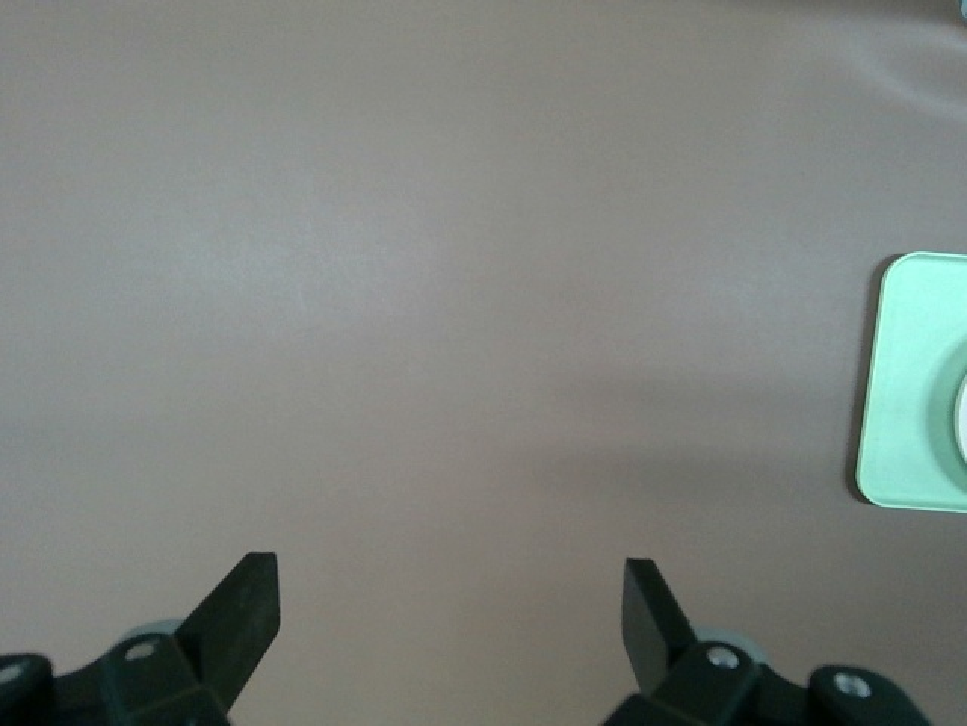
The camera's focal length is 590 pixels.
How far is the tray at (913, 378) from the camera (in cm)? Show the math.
Actual size ≈ 26.6 cm
Opposite edges: (909, 253), (909, 508)
Size in the image = 508 − 253 = 255 px
Depth = focal length × actual size / size in the image = 590 × 26.6 / 255 = 61.5 cm
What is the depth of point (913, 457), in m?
0.607
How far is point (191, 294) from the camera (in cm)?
59.9
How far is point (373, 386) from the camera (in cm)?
60.6
